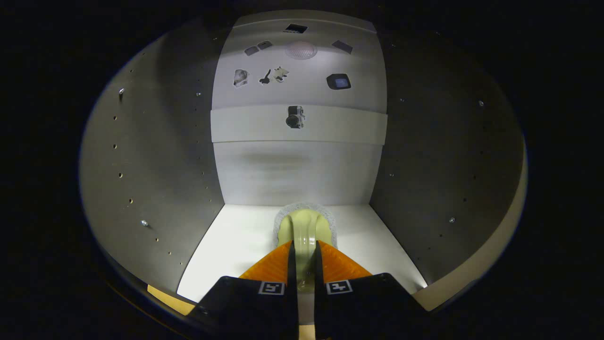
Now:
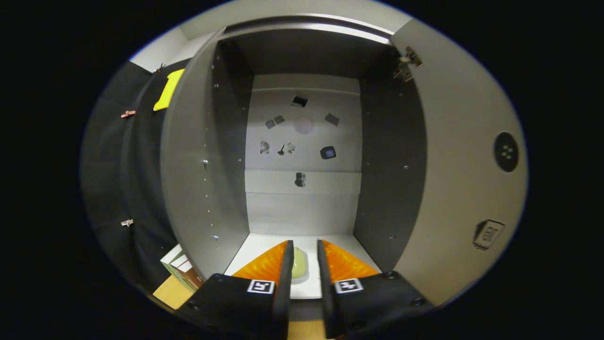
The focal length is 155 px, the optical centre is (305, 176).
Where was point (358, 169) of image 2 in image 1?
[383, 109]
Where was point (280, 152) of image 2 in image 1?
[264, 80]
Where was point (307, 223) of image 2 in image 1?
[307, 186]
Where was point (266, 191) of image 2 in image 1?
[243, 139]
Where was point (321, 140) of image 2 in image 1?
[327, 66]
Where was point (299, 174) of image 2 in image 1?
[293, 108]
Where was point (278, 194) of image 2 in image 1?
[261, 143]
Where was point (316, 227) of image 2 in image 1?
[320, 192]
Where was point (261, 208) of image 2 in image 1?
[238, 164]
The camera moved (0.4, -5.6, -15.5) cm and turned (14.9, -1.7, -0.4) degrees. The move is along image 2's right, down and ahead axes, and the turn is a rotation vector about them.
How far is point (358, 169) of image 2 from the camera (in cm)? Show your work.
Same point in image 1: (383, 109)
Lens distortion: too large to triangulate
Estimated depth: about 42.5 cm
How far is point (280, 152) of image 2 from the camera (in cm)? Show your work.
Same point in image 1: (264, 80)
Lens distortion: too large to triangulate
Estimated depth: about 41.8 cm
